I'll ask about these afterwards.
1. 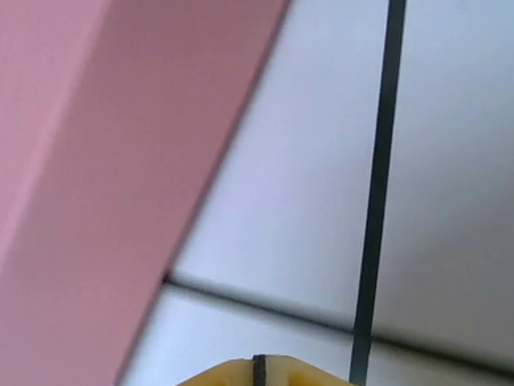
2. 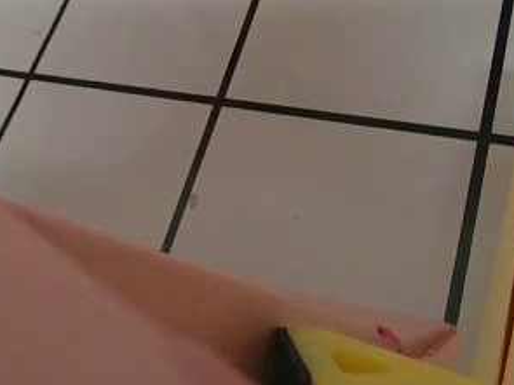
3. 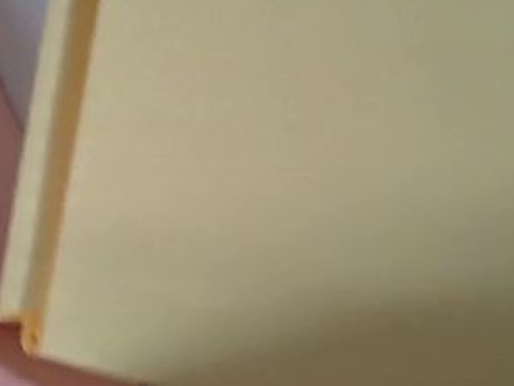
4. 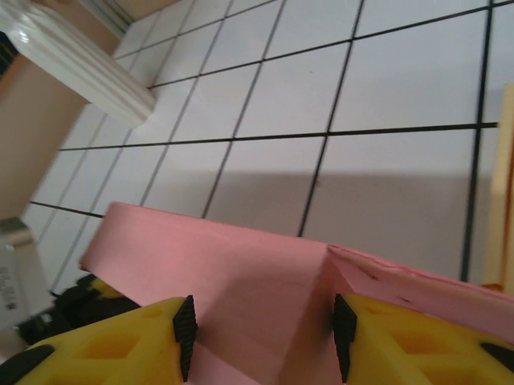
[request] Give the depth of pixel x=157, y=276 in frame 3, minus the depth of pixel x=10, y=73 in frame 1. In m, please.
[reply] -0.045 m.
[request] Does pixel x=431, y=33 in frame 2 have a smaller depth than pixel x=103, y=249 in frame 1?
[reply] No.
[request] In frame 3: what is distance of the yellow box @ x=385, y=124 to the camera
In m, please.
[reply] 0.066 m.
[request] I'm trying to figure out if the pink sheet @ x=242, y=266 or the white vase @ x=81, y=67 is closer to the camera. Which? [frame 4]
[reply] The pink sheet.
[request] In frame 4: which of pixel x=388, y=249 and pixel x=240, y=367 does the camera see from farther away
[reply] Pixel x=388, y=249.
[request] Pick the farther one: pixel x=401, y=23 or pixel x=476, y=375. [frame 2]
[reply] Pixel x=401, y=23.
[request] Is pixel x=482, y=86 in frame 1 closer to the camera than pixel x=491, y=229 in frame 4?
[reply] Yes.
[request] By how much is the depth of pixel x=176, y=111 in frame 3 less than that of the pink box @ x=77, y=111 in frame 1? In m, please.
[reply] 0.032 m.
